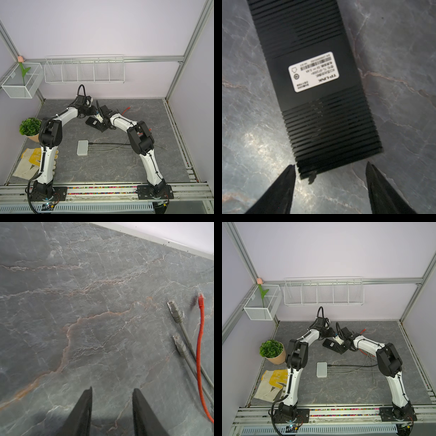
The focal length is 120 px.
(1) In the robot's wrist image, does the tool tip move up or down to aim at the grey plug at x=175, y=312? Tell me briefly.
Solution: Shift up, then it points at the grey plug at x=175, y=312.
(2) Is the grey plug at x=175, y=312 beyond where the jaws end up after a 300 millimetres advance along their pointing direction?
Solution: no
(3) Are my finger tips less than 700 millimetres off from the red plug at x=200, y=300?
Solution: yes
